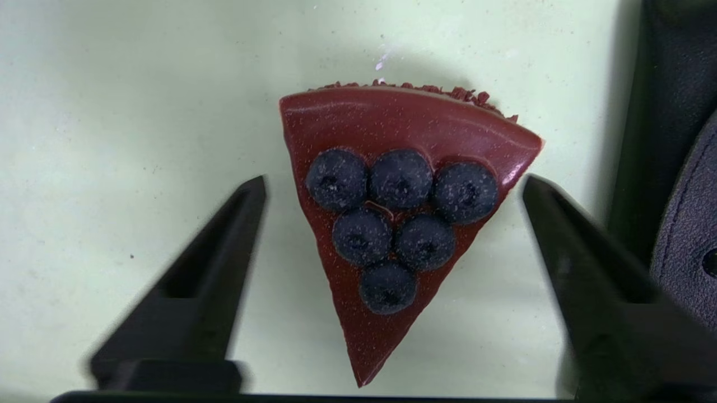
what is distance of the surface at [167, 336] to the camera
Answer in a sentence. In camera coordinates, the surface at [167, 336] has a depth of 6.5 centimeters.
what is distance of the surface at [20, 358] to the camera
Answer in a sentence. In camera coordinates, the surface at [20, 358] has a depth of 17.0 centimeters.
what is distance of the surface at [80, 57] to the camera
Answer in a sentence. In camera coordinates, the surface at [80, 57] has a depth of 14.0 centimeters.
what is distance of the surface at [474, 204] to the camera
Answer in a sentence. In camera coordinates, the surface at [474, 204] has a depth of 8.8 centimeters.
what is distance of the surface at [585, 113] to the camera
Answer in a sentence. In camera coordinates, the surface at [585, 113] has a depth of 13.0 centimeters.
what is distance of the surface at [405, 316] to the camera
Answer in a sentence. In camera coordinates, the surface at [405, 316] has a depth of 10.5 centimeters.
